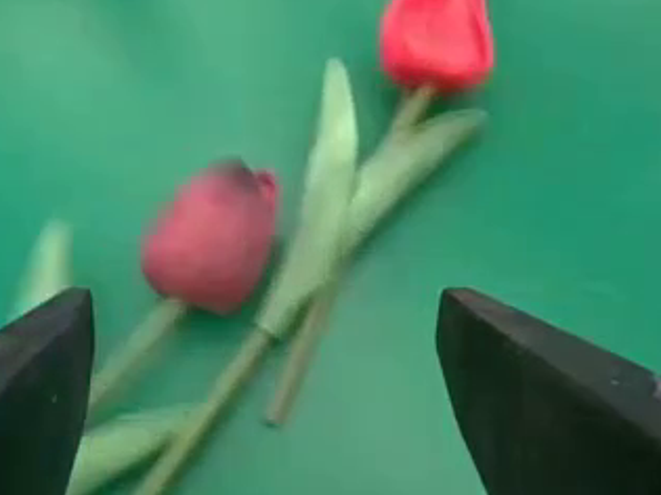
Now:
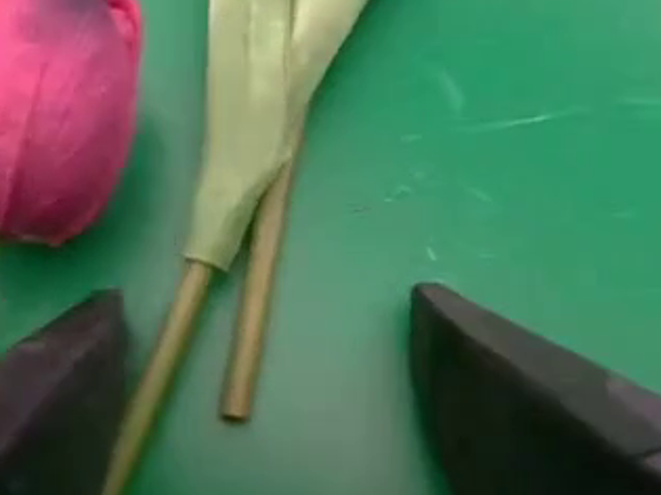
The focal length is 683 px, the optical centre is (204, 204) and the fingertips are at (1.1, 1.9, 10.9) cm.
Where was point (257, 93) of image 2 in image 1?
[318, 242]
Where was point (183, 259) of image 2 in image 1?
[258, 327]
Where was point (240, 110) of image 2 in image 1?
[306, 251]
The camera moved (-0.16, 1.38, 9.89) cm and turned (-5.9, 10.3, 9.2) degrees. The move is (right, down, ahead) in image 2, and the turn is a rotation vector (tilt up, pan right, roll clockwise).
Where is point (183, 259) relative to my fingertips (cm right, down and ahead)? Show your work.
Match in image 1: (258, 327)
Lens distortion: too large to triangulate
Depth by eye ≈ 10.9 cm
Right of the camera = (x − centre x) × depth / focal length = (183 − 204) × 10.9 / 683 = -0.3 cm
Down from the camera = (y − centre y) × depth / focal length = (259 − 204) × 10.9 / 683 = 0.9 cm
Offset = (right, down, depth) − fingertips = (-0.3, 0.9, 10.9) − (1.1, 1.9, 10.9) = (-1.4, -1.0, 0.0) cm
Would closing now pinch that exact spot? yes
